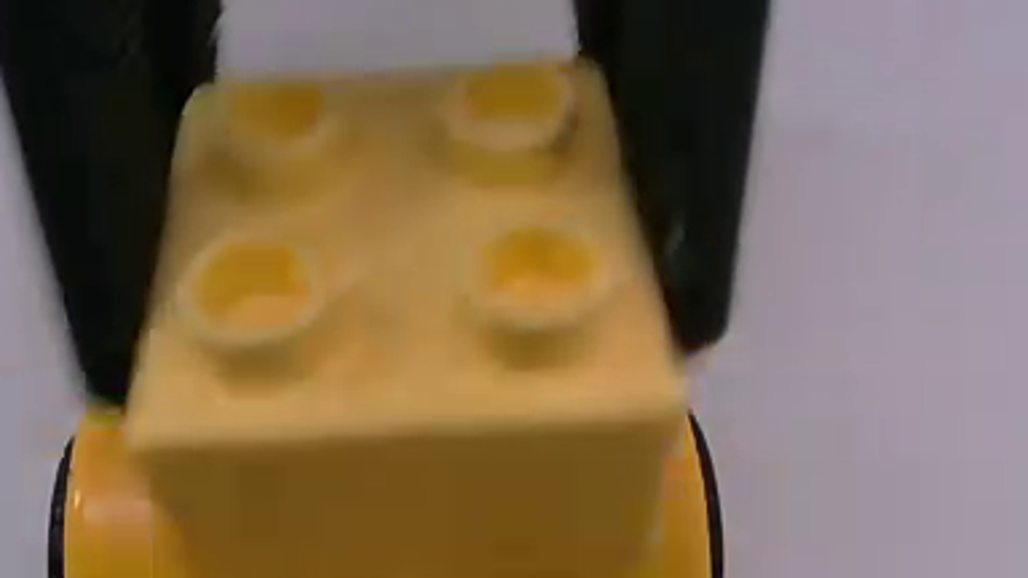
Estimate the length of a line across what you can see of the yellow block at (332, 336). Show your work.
Actual size ~ 3.3 cm
Endpoints: (140, 350), (661, 314)
Size in pixels = sqrt((661 - 140)**2 + (350 - 314)**2) = 522 px
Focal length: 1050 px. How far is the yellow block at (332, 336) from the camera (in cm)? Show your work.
Distance from the camera = focal length * actual size / size in pixels = 1050 * 3.3 / 522 = 6.6 cm
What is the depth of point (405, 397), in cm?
6.4
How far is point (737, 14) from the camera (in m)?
0.062
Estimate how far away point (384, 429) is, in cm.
6.3
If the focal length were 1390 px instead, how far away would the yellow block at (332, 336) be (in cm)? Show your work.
Distance from the camera = focal length * actual size / size in pixels = 1390 * 3.3 / 522 = 8.8 cm
